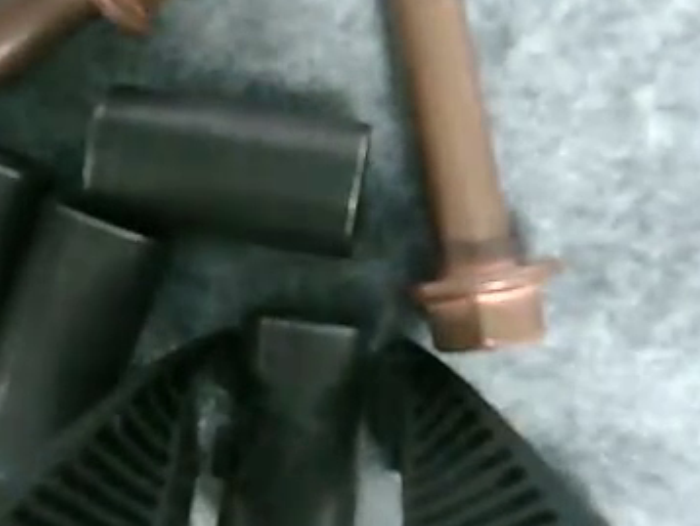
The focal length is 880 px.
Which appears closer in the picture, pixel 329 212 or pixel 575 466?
pixel 329 212

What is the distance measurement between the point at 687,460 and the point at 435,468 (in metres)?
0.054

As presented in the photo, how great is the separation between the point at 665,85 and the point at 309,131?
5.4cm

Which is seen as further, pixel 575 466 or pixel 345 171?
pixel 575 466

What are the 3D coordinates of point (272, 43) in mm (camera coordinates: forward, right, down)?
(131, -12, -33)

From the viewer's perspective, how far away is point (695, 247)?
0.434 ft

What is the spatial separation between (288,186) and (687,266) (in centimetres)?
6.1

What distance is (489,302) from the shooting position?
0.119m

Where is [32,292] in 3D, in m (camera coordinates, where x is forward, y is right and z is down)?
(0.118, -0.043, 0.004)

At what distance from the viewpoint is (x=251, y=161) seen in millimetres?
117

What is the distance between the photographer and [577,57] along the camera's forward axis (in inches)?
5.06

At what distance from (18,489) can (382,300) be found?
6.2cm

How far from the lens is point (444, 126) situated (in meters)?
0.124

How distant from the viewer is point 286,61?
132 mm

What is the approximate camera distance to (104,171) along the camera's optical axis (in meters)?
0.118

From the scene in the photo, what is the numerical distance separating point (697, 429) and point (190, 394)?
0.250 feet

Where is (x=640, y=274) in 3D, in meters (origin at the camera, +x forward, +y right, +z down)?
(0.134, 0.043, 0.002)

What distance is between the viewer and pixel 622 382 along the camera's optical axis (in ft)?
0.448

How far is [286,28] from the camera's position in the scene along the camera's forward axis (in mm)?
131

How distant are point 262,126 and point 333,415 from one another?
1.62 inches
